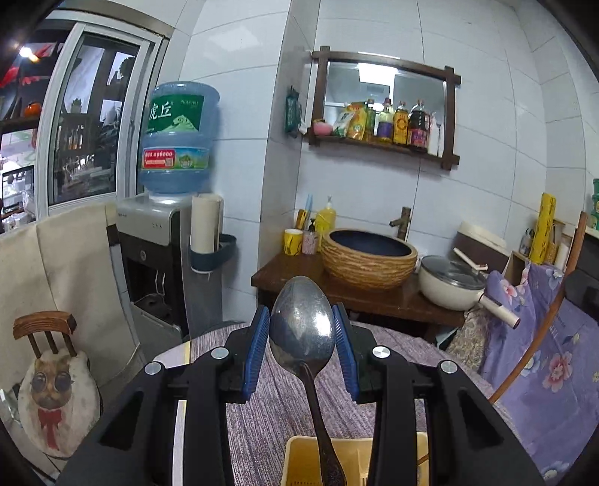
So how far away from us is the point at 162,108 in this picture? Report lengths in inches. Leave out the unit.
19.9
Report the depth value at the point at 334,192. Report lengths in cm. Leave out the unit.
108.9
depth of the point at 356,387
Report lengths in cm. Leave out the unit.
6.5
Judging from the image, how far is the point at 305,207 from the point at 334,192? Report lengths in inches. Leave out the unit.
6.3
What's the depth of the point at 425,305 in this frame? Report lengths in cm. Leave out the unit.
70.4
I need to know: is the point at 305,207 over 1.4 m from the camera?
Nope
